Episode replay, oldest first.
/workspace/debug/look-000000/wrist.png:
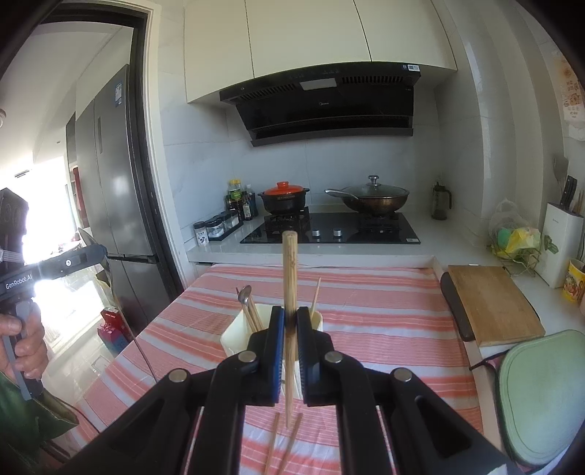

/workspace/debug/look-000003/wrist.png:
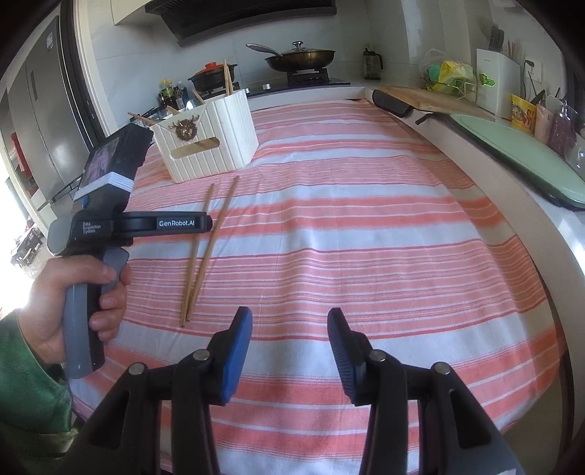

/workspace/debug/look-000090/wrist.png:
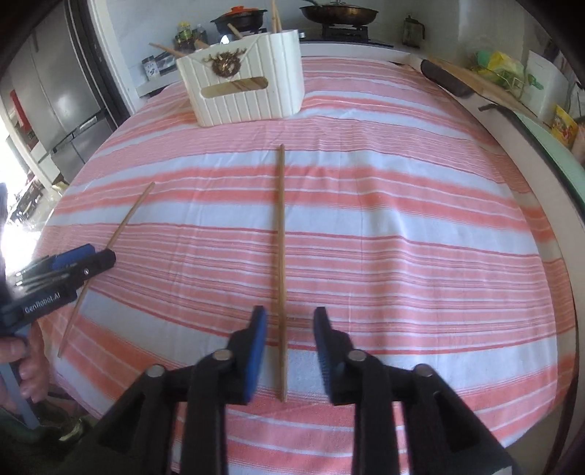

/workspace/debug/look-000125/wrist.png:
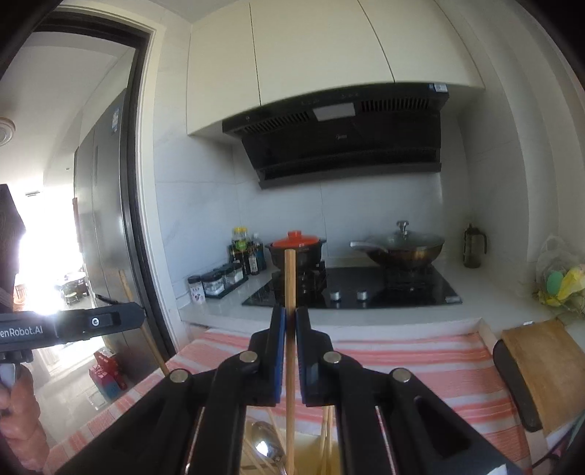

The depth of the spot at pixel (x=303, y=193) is 1109 mm.
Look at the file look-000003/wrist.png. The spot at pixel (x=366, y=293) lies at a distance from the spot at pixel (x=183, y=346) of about 147 mm.
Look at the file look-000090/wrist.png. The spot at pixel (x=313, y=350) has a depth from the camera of 121 mm.
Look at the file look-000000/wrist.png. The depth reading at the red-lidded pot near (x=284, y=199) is 990 mm.
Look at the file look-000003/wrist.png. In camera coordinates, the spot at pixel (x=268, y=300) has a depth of 172 mm.
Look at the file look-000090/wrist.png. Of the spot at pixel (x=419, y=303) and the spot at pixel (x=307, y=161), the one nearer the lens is the spot at pixel (x=419, y=303).
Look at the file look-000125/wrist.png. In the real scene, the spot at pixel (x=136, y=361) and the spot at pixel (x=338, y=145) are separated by 1597 mm, point to point.
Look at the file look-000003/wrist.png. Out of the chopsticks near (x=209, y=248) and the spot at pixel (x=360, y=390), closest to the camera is the spot at pixel (x=360, y=390).
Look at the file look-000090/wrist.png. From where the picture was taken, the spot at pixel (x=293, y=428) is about 95 mm away.
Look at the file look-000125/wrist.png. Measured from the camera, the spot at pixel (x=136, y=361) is 1016 mm away.
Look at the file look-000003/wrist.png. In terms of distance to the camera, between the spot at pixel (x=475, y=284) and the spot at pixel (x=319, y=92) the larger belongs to the spot at pixel (x=319, y=92).
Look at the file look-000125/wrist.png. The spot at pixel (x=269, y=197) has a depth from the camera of 1175 mm.
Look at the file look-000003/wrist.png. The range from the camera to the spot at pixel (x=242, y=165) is 345 mm.
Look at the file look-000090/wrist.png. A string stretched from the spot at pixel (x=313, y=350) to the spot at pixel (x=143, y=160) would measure 341 mm.
